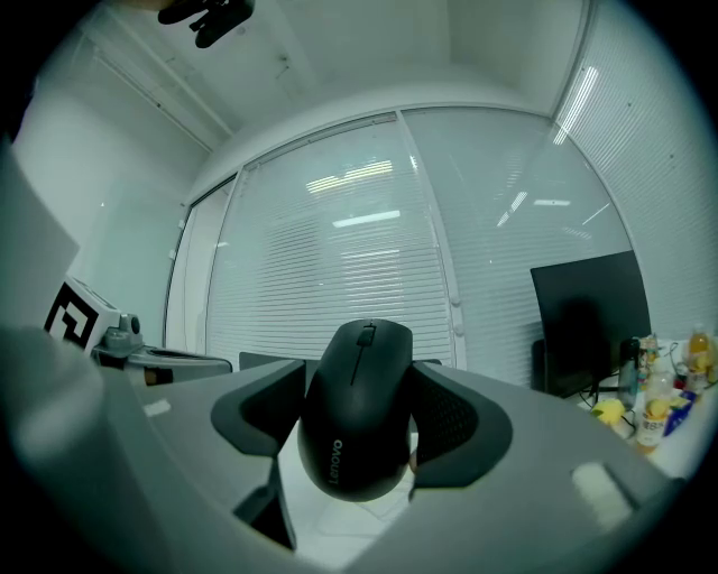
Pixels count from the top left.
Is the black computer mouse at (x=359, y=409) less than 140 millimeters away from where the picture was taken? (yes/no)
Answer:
Yes.
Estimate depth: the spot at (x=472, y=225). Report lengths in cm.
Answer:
54 centimeters.
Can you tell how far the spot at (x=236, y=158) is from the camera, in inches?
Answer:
46 inches.
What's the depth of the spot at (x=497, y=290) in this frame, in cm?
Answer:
47 centimeters.
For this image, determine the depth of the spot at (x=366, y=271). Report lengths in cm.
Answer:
60 centimeters.
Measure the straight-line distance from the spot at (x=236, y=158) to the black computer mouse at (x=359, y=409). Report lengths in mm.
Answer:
1988 millimeters.
